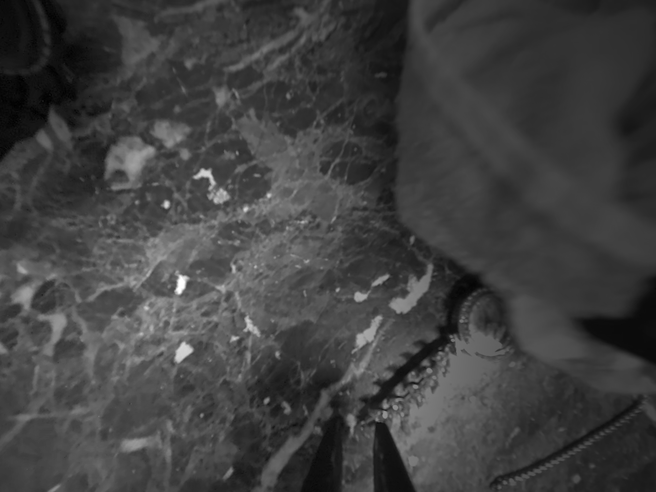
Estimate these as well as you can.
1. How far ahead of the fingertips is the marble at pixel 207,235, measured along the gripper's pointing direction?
~3.2 centimetres
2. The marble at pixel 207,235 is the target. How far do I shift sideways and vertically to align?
4.8 centimetres left, 5.0 centimetres up
